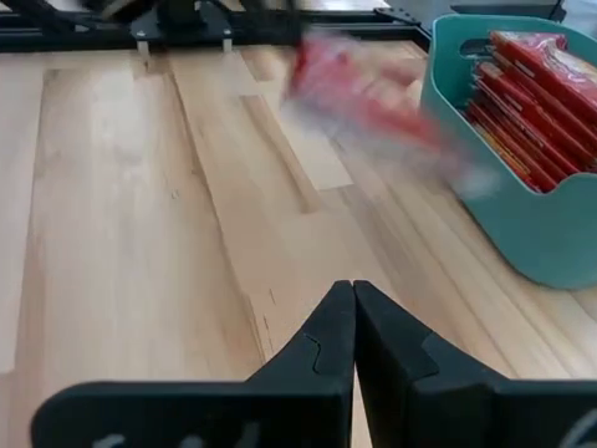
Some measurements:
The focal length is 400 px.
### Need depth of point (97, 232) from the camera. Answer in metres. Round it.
0.31 meters

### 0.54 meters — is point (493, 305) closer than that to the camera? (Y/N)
Y

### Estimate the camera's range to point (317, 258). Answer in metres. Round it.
0.32 meters

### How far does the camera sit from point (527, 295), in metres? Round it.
0.31 meters

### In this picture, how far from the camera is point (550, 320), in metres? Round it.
0.30 meters

